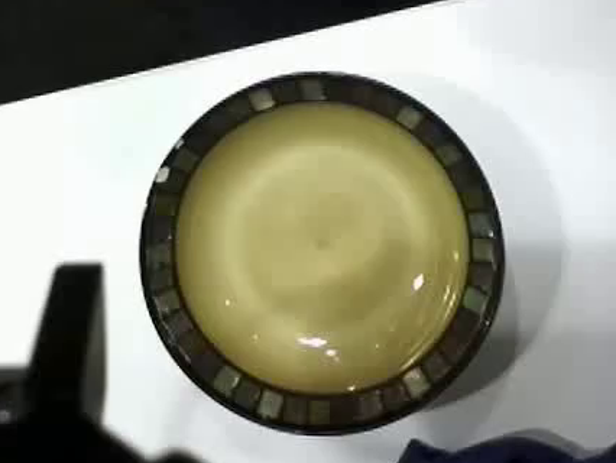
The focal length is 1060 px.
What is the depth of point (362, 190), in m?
0.628
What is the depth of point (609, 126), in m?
0.617
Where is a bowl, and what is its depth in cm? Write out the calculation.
Pixel: (323, 246)
Edge pixels: (245, 90), (397, 420)
Span in pixels = √((397 − 245)² + (420 − 90)²) = 363 px
Actual span ≈ 20.6 cm
Distance = focal length × actual span / span in pixels = 1060 × 20.6 / 363 = 60.2 cm
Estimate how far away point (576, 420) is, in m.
0.633
